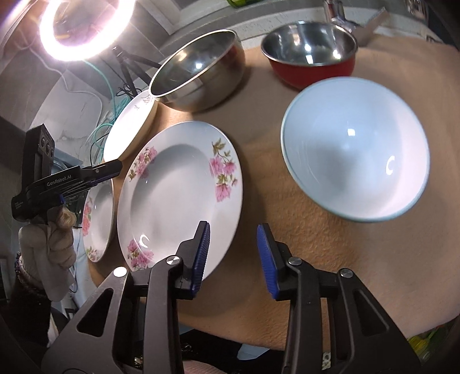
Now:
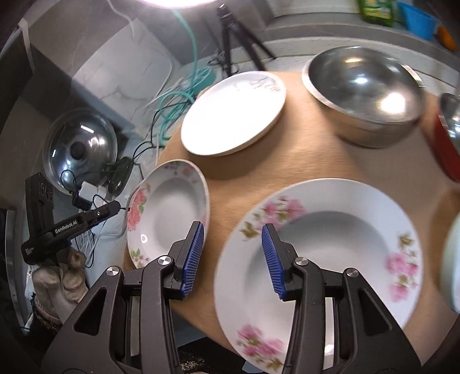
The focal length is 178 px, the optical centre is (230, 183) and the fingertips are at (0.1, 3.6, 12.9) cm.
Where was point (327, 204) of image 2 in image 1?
[167, 143]
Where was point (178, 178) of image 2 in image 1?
[105, 185]
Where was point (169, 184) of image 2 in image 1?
[101, 192]
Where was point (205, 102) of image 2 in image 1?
[118, 125]
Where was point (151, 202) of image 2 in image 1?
[94, 210]
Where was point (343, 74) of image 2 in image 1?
[185, 66]
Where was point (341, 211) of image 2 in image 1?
[175, 144]
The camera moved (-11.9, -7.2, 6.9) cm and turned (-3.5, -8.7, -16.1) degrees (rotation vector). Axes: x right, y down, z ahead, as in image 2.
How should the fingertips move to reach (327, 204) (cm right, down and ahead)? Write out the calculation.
In image 1: (167, 143)
Lens distortion: too large to triangulate
Estimated depth ~ 14.3 cm
Right of the camera ~ 8.7 cm
Down from the camera ~ 1.9 cm
From the fingertips = (right, down, depth) - fingertips = (8.7, 1.9, 14.3) - (0.1, 3.6, 12.9) = (8.6, -1.7, 1.4) cm
Between the fingers? no
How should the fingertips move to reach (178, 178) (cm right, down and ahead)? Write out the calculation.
In image 1: (105, 185)
Lens distortion: too large to triangulate
Estimated depth ~ 26.0 cm
Right of the camera ~ -7.9 cm
Down from the camera ~ -0.8 cm
From the fingertips = (right, down, depth) - fingertips = (-7.9, -0.8, 26.0) - (0.1, 3.6, 12.9) = (-8.0, -4.4, 13.1) cm
Between the fingers? no
